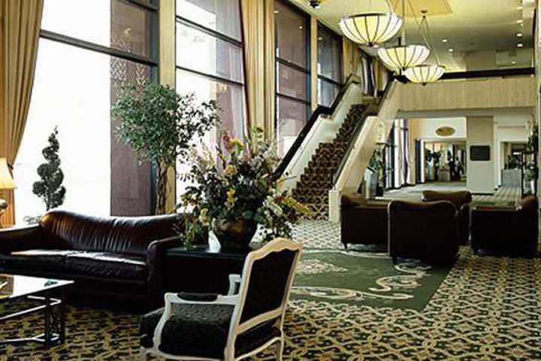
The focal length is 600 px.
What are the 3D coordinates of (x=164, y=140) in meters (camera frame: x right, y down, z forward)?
(-1.64, -0.62, 9.18)

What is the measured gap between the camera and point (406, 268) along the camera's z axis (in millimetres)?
7977

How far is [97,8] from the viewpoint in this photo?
9.66 metres

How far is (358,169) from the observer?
15211 millimetres

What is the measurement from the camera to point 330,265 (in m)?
8.20

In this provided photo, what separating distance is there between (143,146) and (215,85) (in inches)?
142

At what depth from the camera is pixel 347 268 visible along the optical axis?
7.92 metres

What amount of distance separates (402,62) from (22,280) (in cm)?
987

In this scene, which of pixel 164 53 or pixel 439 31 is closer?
pixel 164 53

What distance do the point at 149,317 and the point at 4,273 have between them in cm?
299

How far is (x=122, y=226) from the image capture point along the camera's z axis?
6.48 metres

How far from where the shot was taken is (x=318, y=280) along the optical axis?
7145 mm

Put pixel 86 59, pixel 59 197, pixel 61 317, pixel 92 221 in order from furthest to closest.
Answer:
pixel 86 59 → pixel 59 197 → pixel 92 221 → pixel 61 317

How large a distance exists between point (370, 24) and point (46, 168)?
547 cm

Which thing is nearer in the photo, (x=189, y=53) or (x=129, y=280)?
(x=129, y=280)

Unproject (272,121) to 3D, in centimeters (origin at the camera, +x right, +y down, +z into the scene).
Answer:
(5, -143, 1441)

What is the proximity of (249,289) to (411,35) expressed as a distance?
18270mm

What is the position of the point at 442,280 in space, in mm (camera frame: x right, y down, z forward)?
(2052, 1194, 7086)

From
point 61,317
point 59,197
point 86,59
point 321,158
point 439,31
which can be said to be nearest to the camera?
point 61,317

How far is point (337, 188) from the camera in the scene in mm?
13875

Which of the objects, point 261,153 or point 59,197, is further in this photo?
point 59,197

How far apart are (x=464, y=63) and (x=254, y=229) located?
22.7 m

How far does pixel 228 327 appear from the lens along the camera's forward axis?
3416 mm
